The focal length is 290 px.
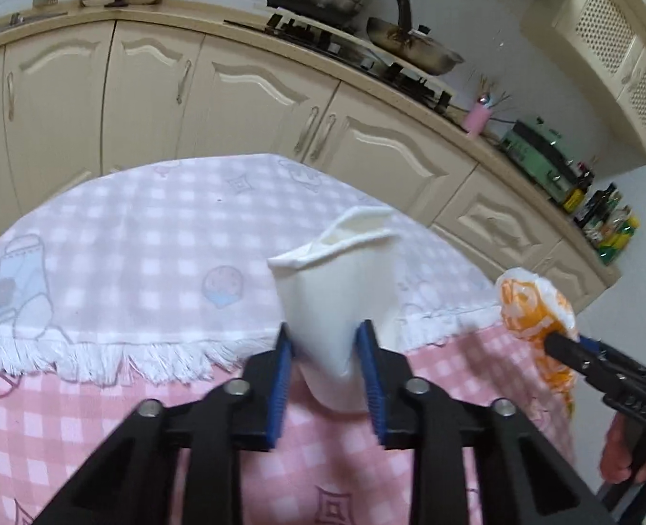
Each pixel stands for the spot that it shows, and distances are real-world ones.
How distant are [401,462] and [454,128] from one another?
28.12 inches

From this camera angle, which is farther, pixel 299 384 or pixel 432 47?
pixel 432 47

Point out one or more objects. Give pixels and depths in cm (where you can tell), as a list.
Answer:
- fringe (103, 361): 10.9 cm
- squashed white paper cup (335, 292): 11.1 cm
- pink checked tablecloth (60, 419)

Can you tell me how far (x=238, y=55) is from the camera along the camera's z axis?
59.9 cm

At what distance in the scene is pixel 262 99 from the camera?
2.201ft

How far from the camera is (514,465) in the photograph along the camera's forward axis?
0.044m

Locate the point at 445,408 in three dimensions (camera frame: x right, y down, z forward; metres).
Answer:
(0.033, 0.039, 0.067)

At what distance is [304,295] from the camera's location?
105 mm

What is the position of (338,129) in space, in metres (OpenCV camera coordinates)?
(0.039, -0.337, 0.690)

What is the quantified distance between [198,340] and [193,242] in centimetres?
7.2

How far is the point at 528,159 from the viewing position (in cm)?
74.5

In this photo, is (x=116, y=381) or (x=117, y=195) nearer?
(x=116, y=381)

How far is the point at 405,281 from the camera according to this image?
0.251 meters

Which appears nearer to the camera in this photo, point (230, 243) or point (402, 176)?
point (230, 243)

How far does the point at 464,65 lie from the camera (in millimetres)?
895

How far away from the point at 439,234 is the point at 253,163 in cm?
68.0

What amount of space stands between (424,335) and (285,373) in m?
0.154

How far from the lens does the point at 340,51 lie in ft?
2.128
